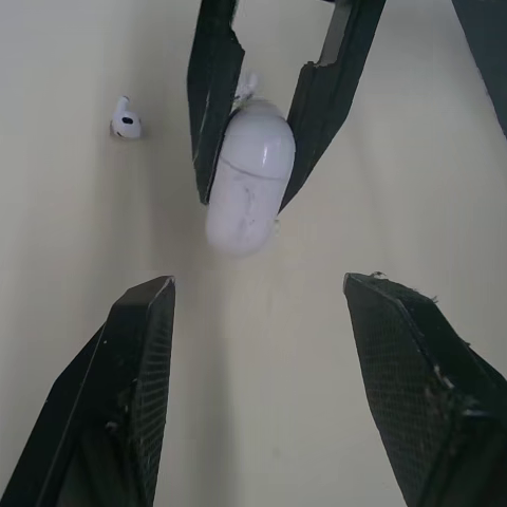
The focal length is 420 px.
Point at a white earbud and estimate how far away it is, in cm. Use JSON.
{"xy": [126, 124], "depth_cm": 22.8}
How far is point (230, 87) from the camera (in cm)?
11.3
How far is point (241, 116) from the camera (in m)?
0.11
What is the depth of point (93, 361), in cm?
6.6
